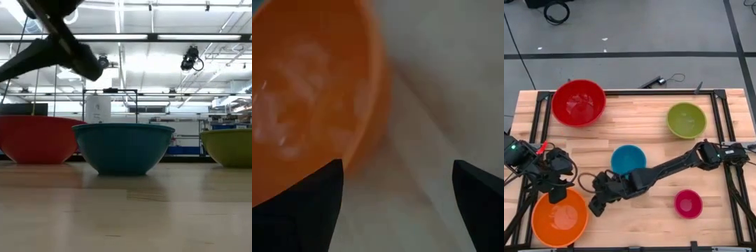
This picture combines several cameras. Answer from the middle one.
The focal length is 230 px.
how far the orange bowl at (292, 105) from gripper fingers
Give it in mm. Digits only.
171
